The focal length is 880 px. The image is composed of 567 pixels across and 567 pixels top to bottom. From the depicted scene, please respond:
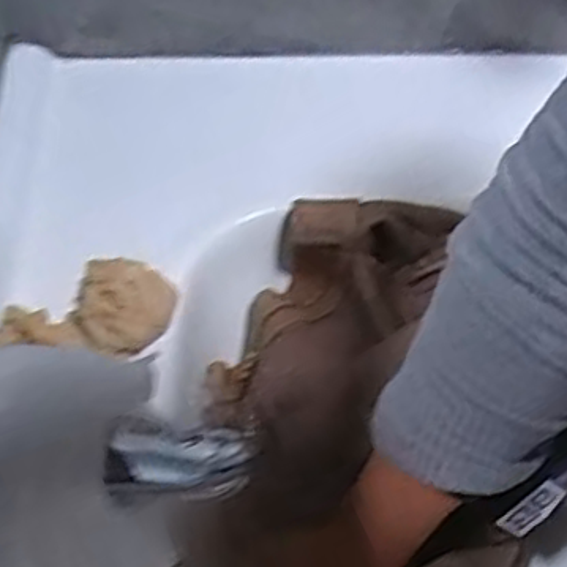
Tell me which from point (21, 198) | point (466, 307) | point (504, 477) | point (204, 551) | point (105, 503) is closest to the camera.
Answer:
point (105, 503)

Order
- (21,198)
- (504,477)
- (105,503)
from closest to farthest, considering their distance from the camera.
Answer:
1. (105,503)
2. (504,477)
3. (21,198)

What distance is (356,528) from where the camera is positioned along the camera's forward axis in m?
0.511

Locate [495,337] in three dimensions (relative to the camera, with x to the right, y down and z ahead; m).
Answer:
(0.093, 0.024, 0.379)

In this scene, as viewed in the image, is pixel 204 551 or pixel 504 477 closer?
pixel 504 477

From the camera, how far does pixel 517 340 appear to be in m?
0.375

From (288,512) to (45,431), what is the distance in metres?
0.221

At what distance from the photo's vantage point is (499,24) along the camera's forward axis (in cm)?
67.6

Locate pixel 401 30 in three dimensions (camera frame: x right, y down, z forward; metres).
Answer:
(0.092, -0.190, 0.683)

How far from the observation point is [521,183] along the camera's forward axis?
0.350 meters

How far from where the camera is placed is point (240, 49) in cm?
69.4

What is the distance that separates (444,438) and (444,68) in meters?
0.367

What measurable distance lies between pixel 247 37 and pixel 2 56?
174mm

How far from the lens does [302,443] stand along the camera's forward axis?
1.734 ft

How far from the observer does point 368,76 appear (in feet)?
2.277

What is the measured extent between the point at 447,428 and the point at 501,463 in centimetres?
3.4

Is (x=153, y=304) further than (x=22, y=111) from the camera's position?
No

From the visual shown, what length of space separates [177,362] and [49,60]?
246 millimetres

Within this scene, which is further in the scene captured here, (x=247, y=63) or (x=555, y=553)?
(x=247, y=63)

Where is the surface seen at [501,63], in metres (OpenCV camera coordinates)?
(0.170, -0.169, 0.685)

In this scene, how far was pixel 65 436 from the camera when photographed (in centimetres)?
32.8

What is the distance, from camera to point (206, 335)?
62.2 cm

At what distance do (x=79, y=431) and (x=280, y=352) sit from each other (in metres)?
0.253
